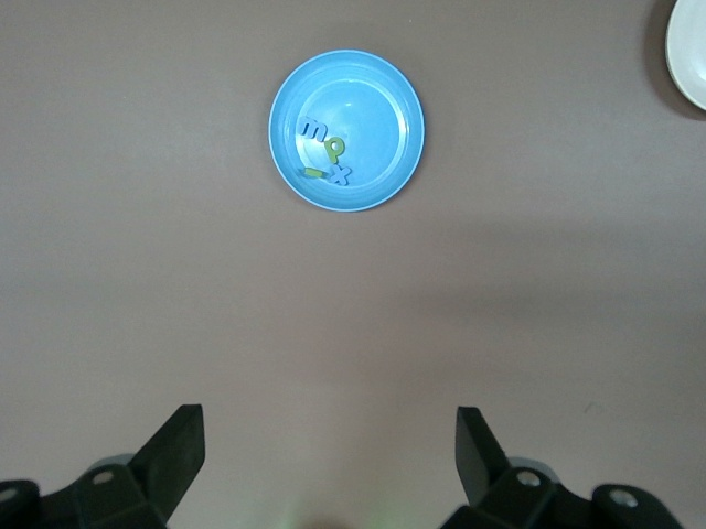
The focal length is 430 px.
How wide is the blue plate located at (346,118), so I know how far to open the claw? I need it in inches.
Something like 7.8 in.

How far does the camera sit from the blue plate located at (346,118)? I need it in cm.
It's roughly 55.8 cm from the lens.

